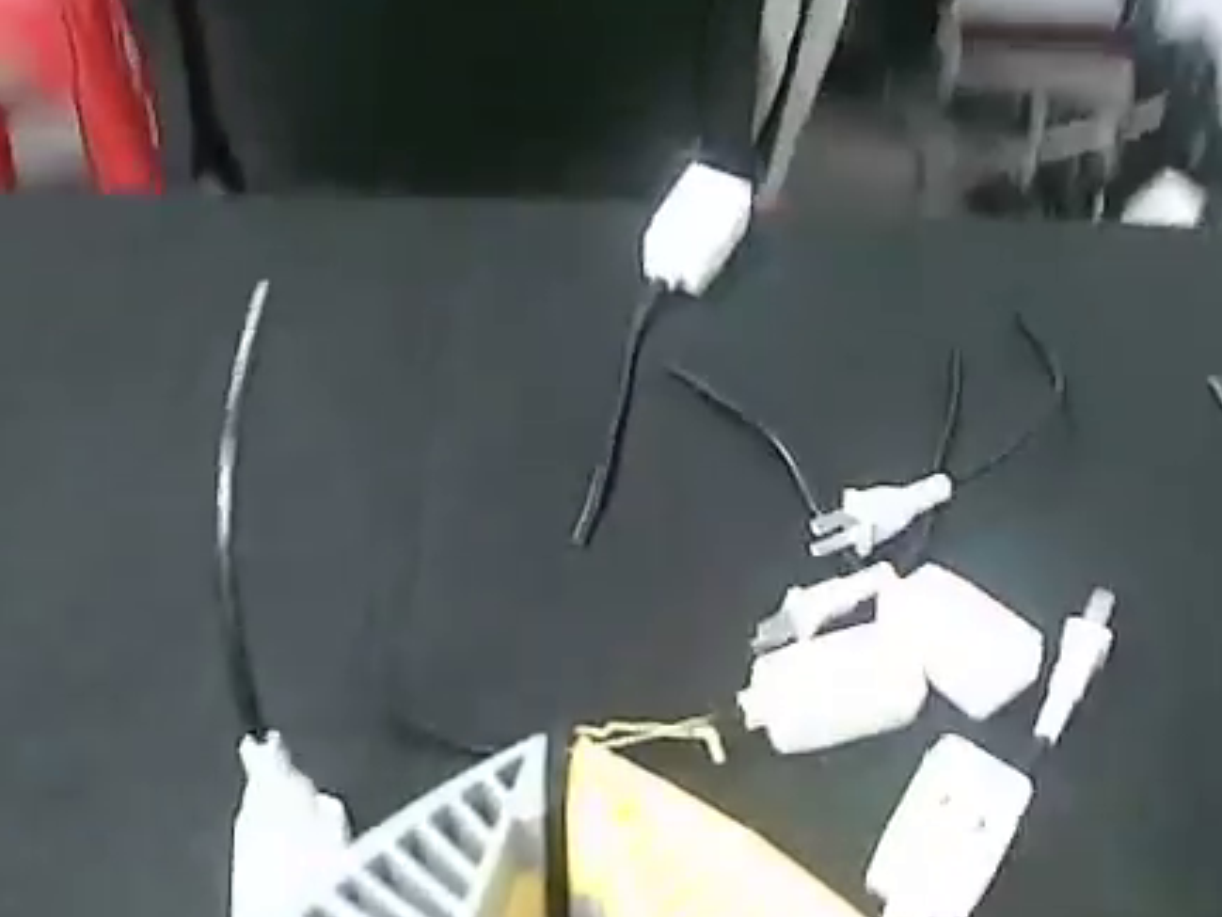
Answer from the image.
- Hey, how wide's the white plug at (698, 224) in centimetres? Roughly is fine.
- The white plug at (698, 224): about 4 centimeters.
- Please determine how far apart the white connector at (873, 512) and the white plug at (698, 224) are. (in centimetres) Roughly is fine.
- Straight line: 15 centimeters.
